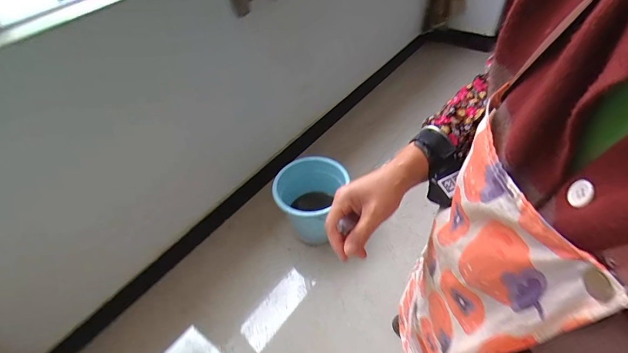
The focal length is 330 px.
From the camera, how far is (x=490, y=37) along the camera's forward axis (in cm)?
227.8

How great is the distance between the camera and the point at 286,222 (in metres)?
1.749

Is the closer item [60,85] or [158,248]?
[60,85]

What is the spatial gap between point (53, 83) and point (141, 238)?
0.758 m

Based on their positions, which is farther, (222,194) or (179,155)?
(222,194)

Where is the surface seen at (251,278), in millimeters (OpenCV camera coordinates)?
(-324, 528, 1729)

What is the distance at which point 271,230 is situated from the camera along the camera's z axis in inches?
68.19

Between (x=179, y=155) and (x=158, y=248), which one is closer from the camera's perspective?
(x=179, y=155)

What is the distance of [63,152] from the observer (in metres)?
1.048

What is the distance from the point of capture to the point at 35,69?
2.586 feet

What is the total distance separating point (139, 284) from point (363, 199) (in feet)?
4.679

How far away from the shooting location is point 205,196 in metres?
1.529

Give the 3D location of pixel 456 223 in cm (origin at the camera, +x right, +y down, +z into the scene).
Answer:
(13.9, 4.6, 32.5)

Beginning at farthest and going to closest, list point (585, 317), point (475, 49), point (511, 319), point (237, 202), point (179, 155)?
point (475, 49) → point (237, 202) → point (179, 155) → point (511, 319) → point (585, 317)

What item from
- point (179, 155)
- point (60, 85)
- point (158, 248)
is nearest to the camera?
point (60, 85)

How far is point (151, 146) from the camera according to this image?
1.196 m

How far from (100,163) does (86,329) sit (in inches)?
27.70

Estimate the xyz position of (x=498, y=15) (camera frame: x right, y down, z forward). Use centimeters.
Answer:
(120.7, -105.5, 218.2)

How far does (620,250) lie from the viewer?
164 mm

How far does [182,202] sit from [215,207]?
0.181m

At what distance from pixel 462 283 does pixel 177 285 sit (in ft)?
5.086

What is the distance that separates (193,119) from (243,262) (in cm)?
78.2

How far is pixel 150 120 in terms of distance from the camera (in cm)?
108.9
